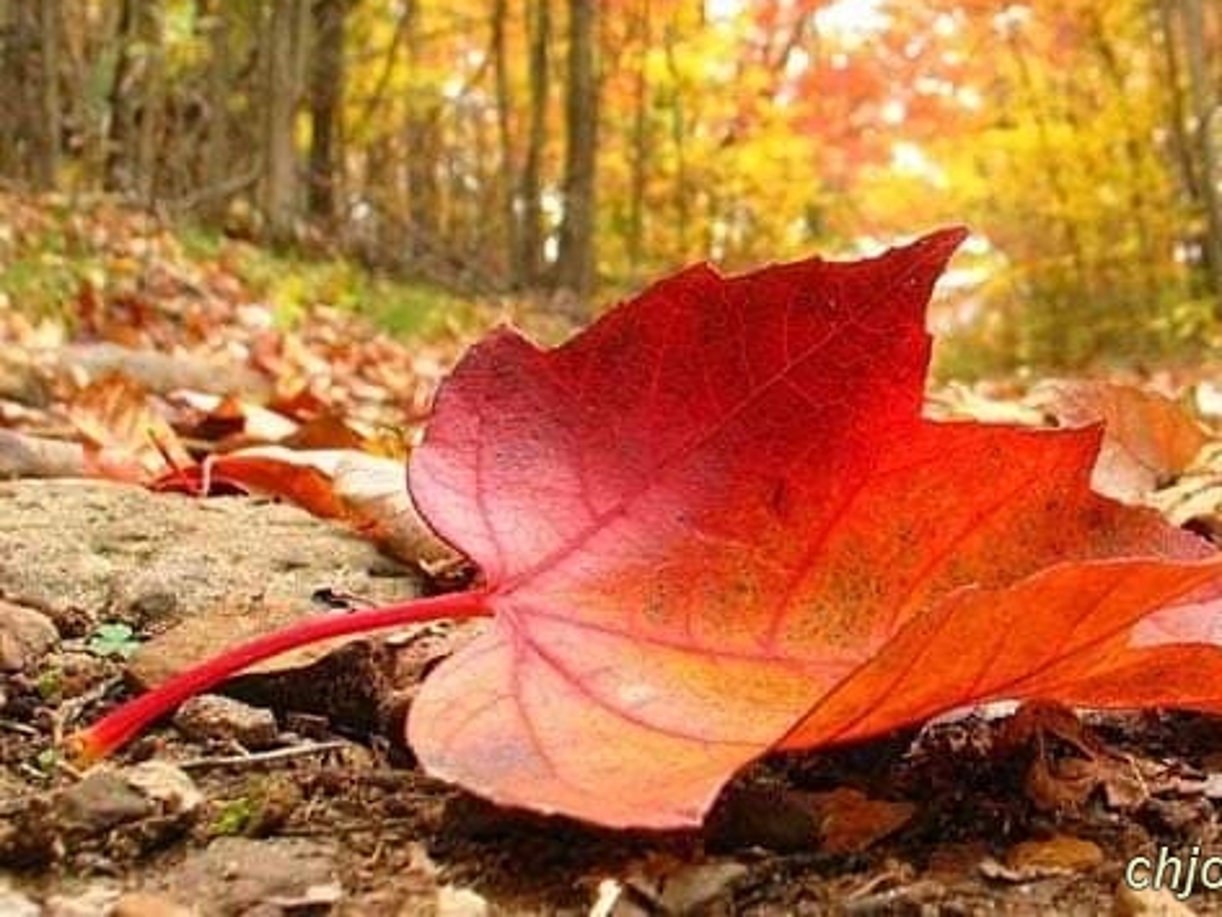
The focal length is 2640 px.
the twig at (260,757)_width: 1 millimetre
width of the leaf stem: 2 millimetres
